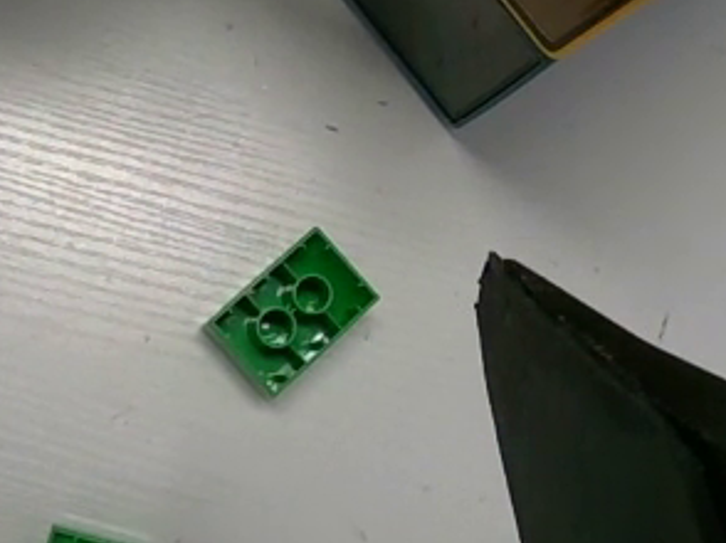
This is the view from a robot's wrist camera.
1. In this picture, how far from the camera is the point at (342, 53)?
14in
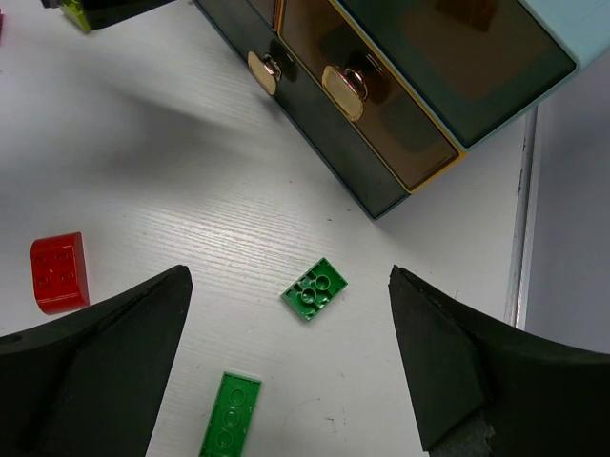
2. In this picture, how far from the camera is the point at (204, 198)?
13in
